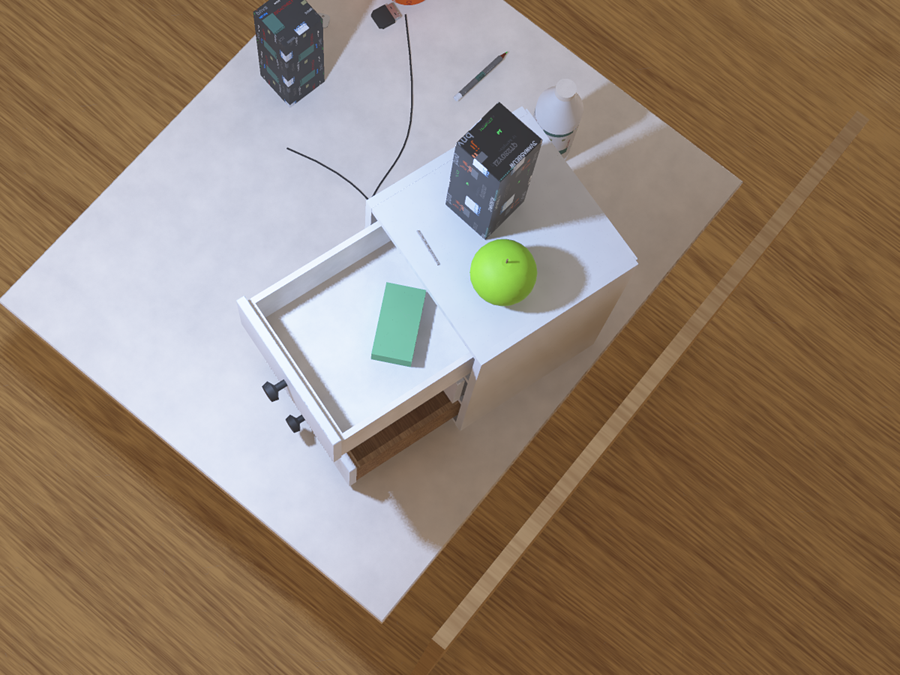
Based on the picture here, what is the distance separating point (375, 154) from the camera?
2.37m

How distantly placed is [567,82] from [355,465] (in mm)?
621

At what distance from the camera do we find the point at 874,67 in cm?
322.1

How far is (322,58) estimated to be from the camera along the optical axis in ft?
7.61

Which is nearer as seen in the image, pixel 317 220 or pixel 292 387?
pixel 292 387

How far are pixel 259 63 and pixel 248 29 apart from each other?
2.733 feet

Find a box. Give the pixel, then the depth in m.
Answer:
[290, 48], 2.203 m

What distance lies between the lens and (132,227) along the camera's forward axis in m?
2.31

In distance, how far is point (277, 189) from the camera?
2344 mm

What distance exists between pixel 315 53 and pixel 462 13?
0.29m

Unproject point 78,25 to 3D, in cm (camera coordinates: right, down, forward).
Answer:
(-75.7, -63.6, 312.9)

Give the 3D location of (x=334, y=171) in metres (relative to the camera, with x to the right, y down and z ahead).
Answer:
(-0.176, -0.255, 2.355)

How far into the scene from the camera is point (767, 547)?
292.0 centimetres

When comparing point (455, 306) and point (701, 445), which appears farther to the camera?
point (701, 445)

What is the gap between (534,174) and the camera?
198.0 cm

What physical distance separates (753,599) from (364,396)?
119.5cm

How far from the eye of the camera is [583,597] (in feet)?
9.42
